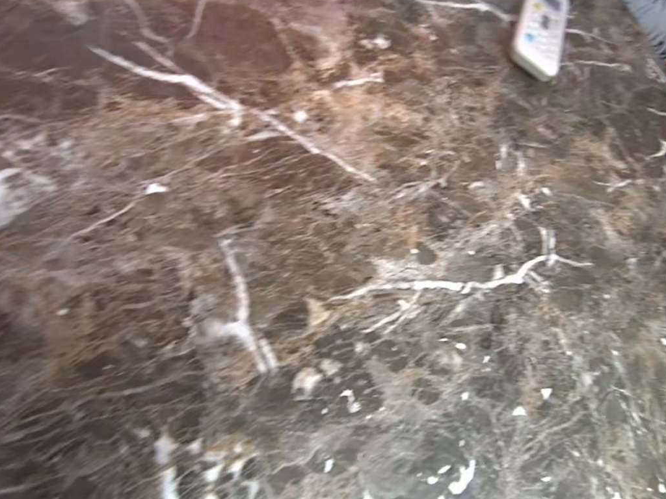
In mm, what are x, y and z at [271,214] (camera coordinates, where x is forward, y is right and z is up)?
(263, -33, 18)

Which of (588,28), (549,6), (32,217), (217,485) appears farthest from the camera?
(588,28)

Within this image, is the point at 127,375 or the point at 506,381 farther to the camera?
the point at 506,381

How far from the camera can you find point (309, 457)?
21.5 centimetres

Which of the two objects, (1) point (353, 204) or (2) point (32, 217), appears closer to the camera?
(2) point (32, 217)

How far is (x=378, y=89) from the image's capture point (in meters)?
0.332

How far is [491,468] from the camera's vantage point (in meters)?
0.237

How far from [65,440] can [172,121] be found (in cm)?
15.8

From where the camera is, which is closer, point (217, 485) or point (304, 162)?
point (217, 485)

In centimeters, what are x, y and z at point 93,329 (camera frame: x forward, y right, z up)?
(21.4, -10.2, -3.4)

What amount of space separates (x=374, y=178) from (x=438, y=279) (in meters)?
0.076

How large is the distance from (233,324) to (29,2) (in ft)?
0.639

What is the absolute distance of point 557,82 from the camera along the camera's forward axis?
42.3cm

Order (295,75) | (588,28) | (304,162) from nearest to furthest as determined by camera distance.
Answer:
(304,162) < (295,75) < (588,28)

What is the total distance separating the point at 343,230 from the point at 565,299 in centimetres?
17.9

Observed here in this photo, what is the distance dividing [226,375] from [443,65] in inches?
11.41

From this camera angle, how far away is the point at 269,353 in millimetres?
230

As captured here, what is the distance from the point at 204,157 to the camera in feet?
0.871

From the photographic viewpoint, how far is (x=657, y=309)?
33.6 cm

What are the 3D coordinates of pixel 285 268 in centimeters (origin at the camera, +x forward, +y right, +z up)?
(25.2, -2.4, -1.0)

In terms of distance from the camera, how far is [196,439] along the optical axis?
20.6cm

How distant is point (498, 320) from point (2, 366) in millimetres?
255

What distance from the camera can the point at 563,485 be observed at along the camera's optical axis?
246 millimetres
